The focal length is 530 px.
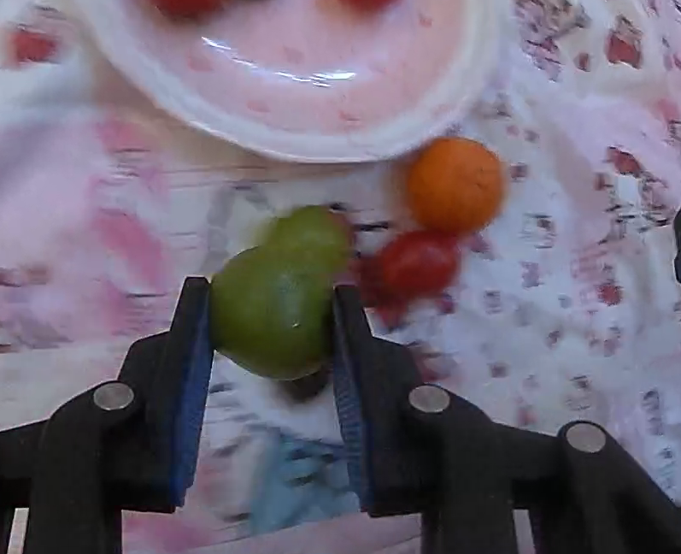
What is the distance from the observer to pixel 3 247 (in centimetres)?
16.0

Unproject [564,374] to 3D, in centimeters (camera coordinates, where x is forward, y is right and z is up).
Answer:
(23.7, 10.8, -5.1)

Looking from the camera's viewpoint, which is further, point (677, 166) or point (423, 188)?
point (677, 166)

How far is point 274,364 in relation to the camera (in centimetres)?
11.3

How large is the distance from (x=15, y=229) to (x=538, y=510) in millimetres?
178

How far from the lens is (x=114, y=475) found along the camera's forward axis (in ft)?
0.22

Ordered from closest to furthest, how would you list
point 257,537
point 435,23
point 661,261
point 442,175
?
point 257,537, point 442,175, point 435,23, point 661,261

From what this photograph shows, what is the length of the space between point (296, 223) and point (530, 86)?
0.15 m

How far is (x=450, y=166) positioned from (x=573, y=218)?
87 mm

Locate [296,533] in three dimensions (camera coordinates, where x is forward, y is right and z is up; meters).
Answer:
(0.183, -0.013, -0.099)

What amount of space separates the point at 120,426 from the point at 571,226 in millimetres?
233

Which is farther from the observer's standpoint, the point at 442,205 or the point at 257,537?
the point at 442,205

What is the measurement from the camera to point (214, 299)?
0.368 ft

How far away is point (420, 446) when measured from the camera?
0.08 m

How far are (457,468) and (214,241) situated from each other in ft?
0.47

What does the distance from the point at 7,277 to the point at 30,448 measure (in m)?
0.12

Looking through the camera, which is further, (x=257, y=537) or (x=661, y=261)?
(x=661, y=261)

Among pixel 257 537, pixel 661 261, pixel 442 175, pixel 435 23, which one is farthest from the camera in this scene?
pixel 661 261

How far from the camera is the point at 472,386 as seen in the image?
0.729ft

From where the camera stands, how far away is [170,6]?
177mm

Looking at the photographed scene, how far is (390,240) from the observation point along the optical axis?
214mm

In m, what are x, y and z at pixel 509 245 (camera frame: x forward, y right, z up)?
(0.241, 0.080, 0.012)

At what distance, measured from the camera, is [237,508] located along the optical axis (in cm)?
17.3
